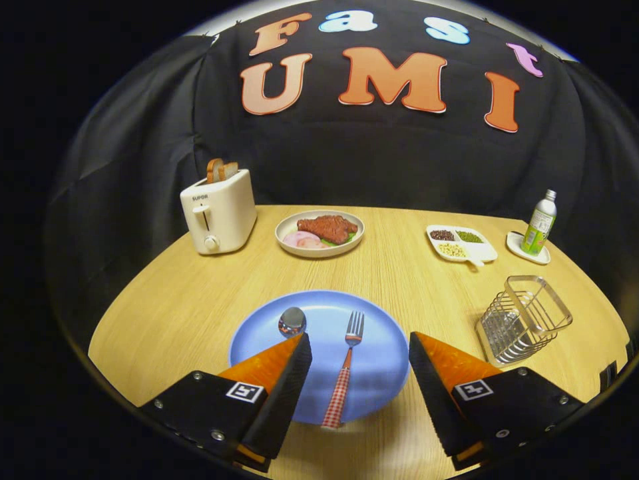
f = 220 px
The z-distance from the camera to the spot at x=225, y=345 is 23.9 cm.
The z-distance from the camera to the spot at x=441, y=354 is 9.2 cm.
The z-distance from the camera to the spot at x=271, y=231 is 54.2 cm.
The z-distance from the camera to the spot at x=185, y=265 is 41.9 cm.
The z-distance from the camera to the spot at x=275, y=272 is 38.5 cm.
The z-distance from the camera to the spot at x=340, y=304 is 28.3 cm.
